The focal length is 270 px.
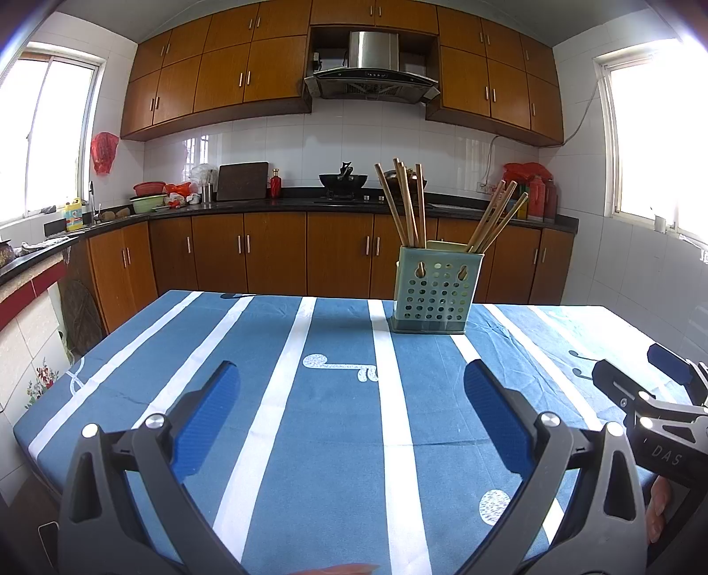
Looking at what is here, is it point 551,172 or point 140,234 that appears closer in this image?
point 140,234

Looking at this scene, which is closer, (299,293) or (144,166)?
(299,293)

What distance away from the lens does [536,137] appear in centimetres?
155.9

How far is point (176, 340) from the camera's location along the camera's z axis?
0.359 meters

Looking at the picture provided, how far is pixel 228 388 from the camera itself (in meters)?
0.099

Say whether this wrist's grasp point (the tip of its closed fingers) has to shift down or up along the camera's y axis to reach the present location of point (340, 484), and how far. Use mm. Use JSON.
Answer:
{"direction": "down", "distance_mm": 128}

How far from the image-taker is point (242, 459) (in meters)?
0.193

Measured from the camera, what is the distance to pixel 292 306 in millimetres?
509

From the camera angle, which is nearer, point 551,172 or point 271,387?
point 271,387

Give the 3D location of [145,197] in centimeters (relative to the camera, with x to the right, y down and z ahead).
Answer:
(-165.2, -72.7, 160.0)

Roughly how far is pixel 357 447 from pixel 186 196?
2.283 meters

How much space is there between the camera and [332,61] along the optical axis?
1.577 meters

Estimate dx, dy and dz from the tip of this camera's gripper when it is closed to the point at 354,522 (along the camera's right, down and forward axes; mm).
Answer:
(1, 141, 18)

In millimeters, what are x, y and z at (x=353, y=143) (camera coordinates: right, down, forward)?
(-1, -1092, 1837)

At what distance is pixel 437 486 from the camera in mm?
178

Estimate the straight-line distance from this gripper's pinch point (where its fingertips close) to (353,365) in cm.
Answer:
22.7

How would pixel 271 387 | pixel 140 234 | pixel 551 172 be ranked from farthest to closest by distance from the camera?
pixel 551 172, pixel 140 234, pixel 271 387

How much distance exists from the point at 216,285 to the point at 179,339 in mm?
1381

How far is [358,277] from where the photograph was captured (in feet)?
5.264

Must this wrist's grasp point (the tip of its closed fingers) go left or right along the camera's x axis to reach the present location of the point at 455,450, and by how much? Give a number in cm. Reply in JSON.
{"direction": "right", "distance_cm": 9.8}

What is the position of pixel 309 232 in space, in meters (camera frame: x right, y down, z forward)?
(-0.248, -0.317, 1.501)

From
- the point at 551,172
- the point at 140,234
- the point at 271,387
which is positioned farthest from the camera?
the point at 551,172

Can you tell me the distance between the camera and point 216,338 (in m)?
0.382

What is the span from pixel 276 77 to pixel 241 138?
2.080 feet

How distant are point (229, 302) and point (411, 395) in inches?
15.32

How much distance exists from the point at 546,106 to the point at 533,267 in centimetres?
133.3

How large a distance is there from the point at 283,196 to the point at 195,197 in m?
0.743
